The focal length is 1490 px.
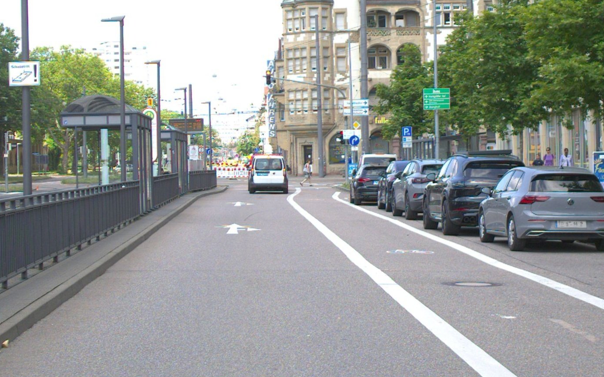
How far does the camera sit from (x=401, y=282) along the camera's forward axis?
19.0 metres

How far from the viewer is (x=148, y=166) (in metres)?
35.9

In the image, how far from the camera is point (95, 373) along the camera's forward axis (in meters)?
10.8

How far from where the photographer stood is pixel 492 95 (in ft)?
166

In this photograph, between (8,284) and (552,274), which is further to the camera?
(552,274)

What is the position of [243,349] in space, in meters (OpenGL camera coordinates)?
(-0.47, -1.30, -12.08)

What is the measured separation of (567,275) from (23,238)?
7.87 m

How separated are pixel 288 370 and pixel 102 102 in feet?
88.7

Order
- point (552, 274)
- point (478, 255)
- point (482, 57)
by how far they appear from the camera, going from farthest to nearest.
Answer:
point (482, 57) → point (478, 255) → point (552, 274)

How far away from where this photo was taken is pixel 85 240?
72.0 ft

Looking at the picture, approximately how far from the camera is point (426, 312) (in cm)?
1518

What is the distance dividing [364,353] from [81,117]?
24.8 m

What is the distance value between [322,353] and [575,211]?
13725 mm

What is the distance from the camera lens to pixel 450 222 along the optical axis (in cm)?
3330

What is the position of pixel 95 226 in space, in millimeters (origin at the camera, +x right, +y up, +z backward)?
(-3238, -584, -23254)

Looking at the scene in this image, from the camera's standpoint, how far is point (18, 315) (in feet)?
44.6

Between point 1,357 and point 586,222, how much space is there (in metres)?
15.2

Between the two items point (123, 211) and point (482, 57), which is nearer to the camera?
point (123, 211)

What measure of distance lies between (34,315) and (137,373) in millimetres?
3102

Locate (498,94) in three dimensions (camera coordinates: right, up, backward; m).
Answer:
(6.68, 3.18, -50.87)

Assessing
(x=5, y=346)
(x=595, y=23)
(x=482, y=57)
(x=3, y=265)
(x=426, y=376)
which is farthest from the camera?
(x=482, y=57)

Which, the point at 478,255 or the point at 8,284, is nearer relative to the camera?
the point at 8,284

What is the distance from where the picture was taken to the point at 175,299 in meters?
16.5
